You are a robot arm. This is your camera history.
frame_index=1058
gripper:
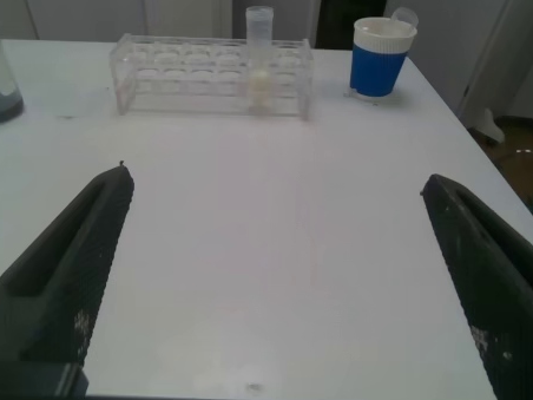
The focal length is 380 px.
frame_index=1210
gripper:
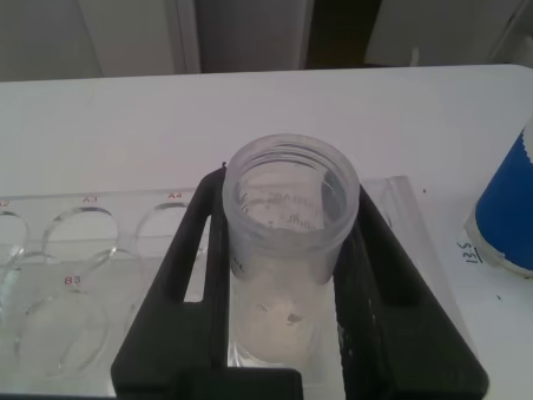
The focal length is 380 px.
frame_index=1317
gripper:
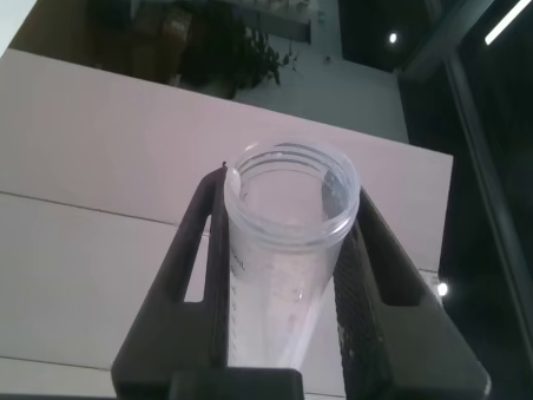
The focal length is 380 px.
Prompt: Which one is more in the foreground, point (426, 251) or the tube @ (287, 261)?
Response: tube @ (287, 261)

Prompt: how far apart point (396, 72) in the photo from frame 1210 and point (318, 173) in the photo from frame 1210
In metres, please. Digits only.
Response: 0.248

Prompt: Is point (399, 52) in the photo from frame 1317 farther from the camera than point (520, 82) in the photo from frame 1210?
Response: Yes.

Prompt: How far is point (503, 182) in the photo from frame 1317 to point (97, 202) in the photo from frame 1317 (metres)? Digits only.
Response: 2.856

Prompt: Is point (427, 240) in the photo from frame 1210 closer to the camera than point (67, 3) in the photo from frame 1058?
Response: Yes.

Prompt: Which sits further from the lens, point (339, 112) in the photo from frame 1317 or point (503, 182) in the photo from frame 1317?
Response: point (339, 112) in the photo from frame 1317

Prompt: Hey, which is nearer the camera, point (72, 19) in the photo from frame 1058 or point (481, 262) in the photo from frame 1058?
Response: point (481, 262) in the photo from frame 1058

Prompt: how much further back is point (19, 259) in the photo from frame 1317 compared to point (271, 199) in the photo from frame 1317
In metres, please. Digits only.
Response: 0.784

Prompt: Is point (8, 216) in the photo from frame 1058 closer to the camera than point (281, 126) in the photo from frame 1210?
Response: No.

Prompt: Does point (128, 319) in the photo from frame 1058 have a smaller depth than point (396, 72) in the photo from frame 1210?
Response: Yes.

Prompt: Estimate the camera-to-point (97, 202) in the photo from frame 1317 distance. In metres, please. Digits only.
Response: 1.002

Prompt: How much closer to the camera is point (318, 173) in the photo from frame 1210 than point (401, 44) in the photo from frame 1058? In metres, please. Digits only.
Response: 0.364

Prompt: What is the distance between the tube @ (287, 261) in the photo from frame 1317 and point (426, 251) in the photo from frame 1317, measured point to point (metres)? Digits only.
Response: 1.270

